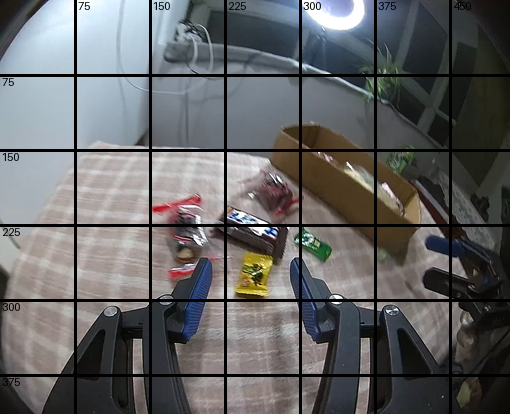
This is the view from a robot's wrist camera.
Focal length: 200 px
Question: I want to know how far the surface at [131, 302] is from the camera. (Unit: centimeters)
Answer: 12.2

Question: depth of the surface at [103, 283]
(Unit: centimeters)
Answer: 12.4

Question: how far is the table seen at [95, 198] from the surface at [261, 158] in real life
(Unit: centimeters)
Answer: 26.0

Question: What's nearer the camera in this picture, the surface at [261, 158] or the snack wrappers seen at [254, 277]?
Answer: snack wrappers seen at [254, 277]

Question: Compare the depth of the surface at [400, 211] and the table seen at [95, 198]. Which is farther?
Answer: surface at [400, 211]

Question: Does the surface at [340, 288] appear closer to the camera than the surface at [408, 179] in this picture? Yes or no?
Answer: yes

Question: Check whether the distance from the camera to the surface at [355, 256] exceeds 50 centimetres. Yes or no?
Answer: no

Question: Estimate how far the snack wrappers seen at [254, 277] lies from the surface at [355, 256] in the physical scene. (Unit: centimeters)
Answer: 13.8

